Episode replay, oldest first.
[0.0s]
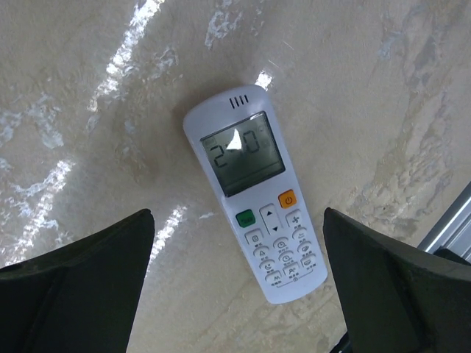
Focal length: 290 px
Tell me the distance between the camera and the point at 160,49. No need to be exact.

146 millimetres

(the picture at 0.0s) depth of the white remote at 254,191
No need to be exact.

161 millimetres

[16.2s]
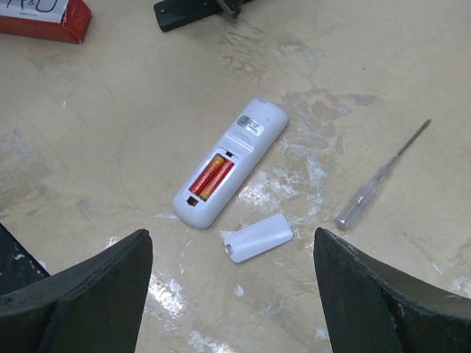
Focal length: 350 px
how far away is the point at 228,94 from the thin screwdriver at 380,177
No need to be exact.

177 millimetres

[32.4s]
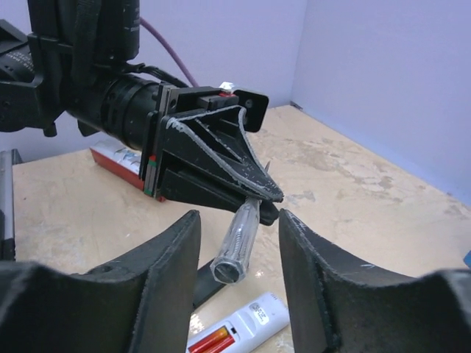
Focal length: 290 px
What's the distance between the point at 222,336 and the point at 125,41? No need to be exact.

291 millimetres

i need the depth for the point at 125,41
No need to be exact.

210 millimetres

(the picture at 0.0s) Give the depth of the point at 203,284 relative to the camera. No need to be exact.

202 millimetres

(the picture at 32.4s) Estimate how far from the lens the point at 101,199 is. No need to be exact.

494 millimetres

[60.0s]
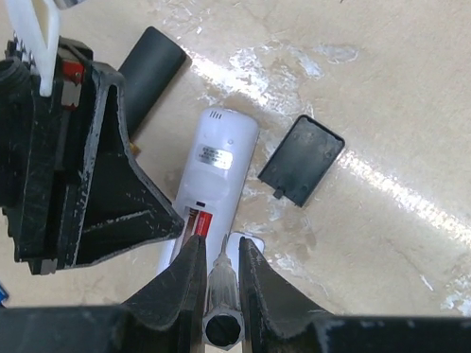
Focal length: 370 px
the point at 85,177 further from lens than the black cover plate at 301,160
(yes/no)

no

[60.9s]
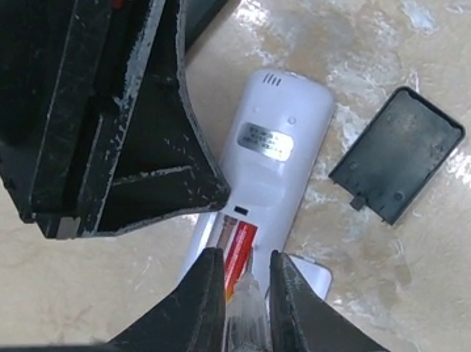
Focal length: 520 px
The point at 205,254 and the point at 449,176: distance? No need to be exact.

148 millimetres

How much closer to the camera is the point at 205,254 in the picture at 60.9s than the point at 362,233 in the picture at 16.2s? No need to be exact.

170 millimetres

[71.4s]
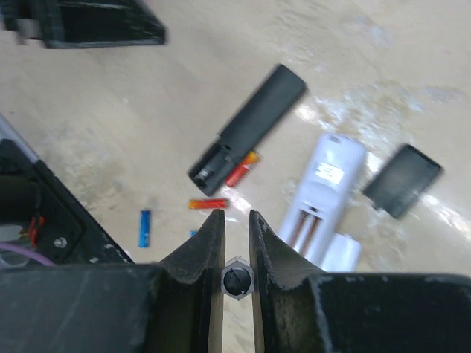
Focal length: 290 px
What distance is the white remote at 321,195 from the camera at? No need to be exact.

255 millimetres

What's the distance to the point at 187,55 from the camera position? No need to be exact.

333 millimetres

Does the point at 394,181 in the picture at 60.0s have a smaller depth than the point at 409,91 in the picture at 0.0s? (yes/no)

no

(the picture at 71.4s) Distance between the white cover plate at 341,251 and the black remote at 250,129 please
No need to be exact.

144 millimetres

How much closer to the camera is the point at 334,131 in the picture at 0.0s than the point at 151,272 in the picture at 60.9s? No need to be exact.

97 millimetres

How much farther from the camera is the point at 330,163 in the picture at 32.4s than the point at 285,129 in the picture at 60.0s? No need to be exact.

349 millimetres

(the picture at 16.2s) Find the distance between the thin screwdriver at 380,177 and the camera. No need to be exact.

324 millimetres

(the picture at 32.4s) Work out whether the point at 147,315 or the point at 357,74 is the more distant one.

the point at 357,74

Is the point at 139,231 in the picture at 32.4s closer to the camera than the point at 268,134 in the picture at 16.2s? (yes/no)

no

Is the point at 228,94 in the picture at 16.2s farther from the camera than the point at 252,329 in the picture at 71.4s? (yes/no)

yes

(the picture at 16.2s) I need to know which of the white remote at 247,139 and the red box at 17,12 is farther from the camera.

the red box

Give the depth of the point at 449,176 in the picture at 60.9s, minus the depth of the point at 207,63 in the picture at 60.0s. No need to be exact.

-52 millimetres

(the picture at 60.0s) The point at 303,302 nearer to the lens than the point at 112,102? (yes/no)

yes

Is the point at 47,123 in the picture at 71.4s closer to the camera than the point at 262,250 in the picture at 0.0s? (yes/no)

no

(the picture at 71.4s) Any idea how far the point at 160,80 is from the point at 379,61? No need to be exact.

232 millimetres

